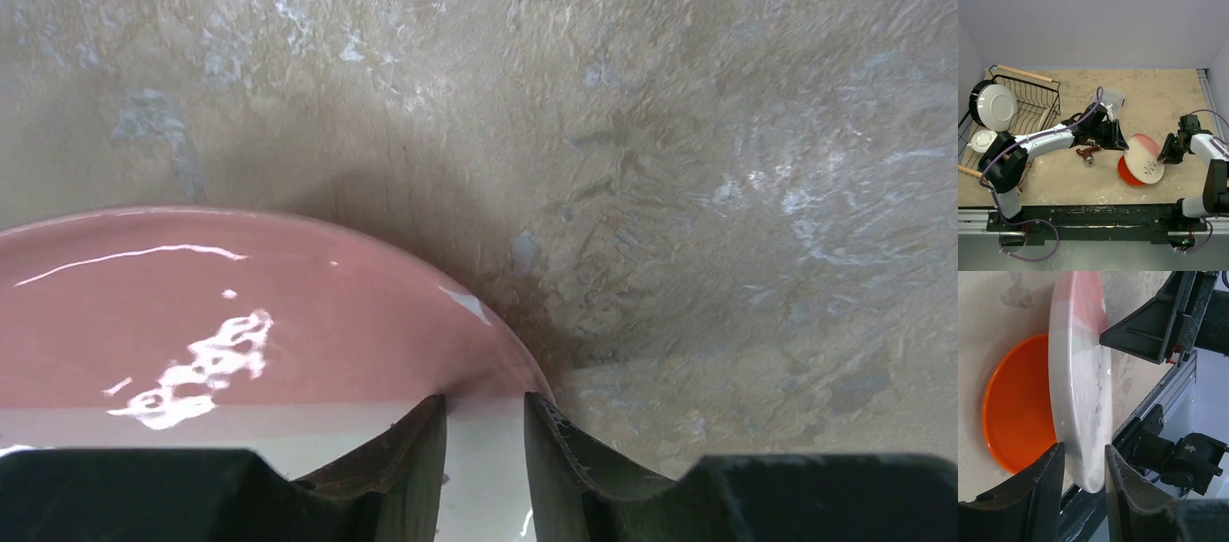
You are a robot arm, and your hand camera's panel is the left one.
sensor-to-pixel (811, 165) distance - 11 centimetres
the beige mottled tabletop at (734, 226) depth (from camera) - 12 centimetres
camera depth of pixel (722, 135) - 11 centimetres
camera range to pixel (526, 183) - 13 centimetres
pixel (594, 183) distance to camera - 12 centimetres
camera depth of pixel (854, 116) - 10 centimetres
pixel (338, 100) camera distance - 13 centimetres
